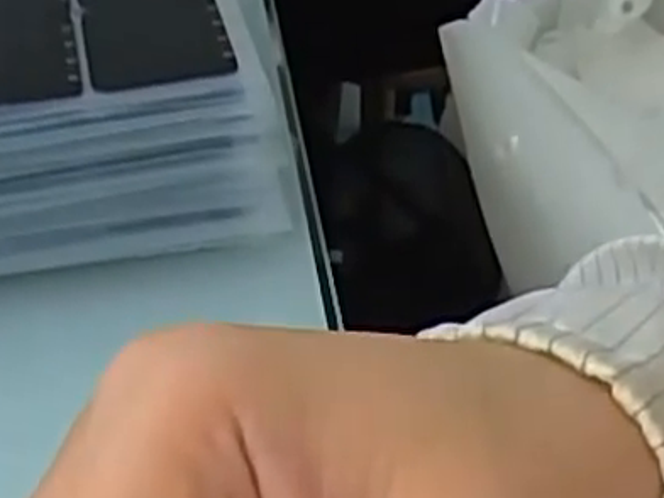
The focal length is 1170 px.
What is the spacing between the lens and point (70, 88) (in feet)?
1.269

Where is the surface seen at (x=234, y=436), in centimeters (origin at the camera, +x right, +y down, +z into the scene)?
(-1.2, 2.3, 14.3)

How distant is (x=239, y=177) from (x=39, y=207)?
0.067 metres

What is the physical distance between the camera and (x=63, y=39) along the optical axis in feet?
1.343

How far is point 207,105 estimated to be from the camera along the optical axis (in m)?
0.379

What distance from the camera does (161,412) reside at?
0.141 m

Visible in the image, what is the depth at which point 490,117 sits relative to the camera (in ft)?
2.833

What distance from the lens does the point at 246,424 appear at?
14.3cm

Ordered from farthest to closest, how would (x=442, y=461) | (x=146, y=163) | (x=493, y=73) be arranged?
(x=493, y=73), (x=146, y=163), (x=442, y=461)

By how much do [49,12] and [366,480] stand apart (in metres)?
0.316

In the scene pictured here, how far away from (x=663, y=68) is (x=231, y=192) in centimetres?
70.8

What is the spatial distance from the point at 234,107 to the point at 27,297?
3.88 inches

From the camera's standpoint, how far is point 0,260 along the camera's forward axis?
0.387 meters

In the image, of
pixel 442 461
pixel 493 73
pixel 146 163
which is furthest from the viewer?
pixel 493 73

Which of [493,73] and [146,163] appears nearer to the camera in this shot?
[146,163]

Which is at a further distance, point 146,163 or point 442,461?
point 146,163

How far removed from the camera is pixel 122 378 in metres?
0.150

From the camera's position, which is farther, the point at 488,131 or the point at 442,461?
the point at 488,131

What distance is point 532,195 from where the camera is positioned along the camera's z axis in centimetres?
86.4

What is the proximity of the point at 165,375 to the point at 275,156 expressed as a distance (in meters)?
0.255

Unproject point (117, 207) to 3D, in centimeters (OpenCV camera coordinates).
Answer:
(-7.2, -1.4, 38.5)

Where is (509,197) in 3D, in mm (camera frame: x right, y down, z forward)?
(130, -38, 876)

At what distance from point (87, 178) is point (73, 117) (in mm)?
21
